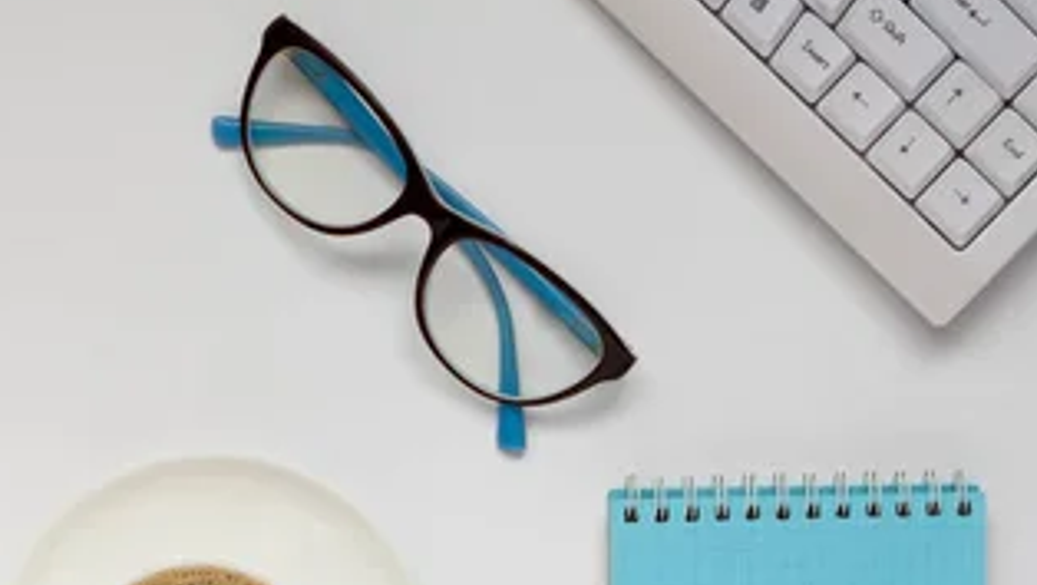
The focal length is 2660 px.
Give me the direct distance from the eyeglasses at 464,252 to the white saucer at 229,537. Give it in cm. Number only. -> 10.1
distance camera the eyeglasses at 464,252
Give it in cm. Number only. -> 72.7
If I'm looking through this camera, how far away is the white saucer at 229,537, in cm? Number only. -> 72.2
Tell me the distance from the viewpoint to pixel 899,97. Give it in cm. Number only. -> 71.9
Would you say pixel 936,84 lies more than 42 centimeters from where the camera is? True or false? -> True
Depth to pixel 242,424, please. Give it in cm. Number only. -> 73.2
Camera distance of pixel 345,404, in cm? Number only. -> 73.3
